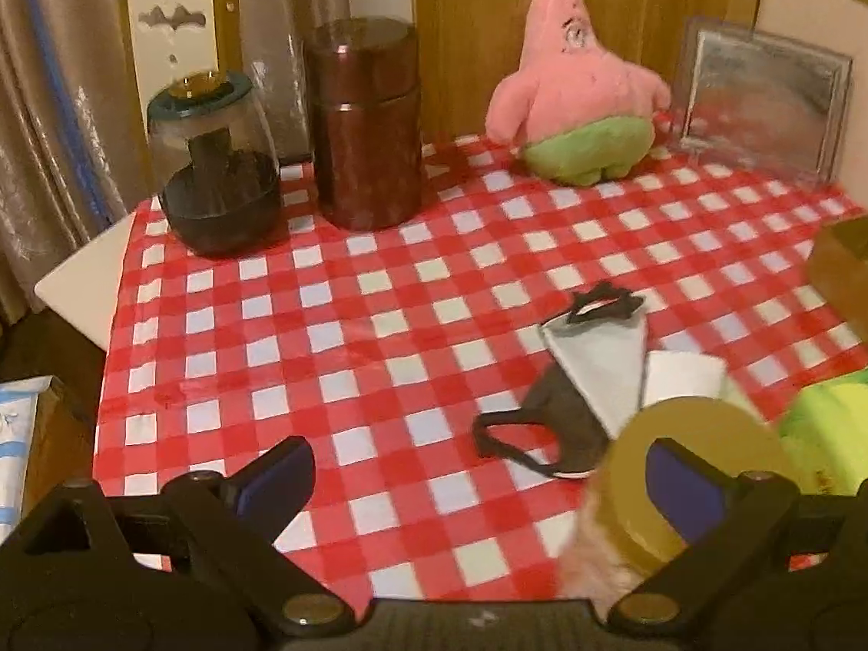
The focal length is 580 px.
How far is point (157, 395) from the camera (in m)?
0.40
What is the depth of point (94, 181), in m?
1.28
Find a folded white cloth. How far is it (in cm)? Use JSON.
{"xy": [685, 376], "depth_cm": 39.0}
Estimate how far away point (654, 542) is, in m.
0.20
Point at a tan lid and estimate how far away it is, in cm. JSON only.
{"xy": [701, 423], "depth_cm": 24.1}
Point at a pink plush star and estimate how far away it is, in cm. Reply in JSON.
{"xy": [574, 84], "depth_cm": 53.7}
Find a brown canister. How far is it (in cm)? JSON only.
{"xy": [366, 123], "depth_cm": 48.3}
